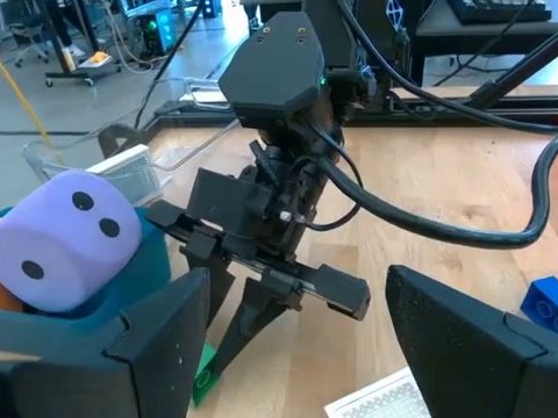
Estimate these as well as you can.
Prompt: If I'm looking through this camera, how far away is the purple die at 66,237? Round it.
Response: About 24 cm from the camera.

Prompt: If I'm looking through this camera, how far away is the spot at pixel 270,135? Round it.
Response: About 24 cm from the camera.

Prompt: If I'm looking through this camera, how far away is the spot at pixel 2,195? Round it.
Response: About 220 cm from the camera.

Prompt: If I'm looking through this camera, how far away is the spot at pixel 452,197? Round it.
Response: About 43 cm from the camera.

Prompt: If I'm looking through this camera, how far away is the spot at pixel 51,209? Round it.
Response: About 24 cm from the camera.

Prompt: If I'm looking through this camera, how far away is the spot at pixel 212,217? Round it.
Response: About 23 cm from the camera.

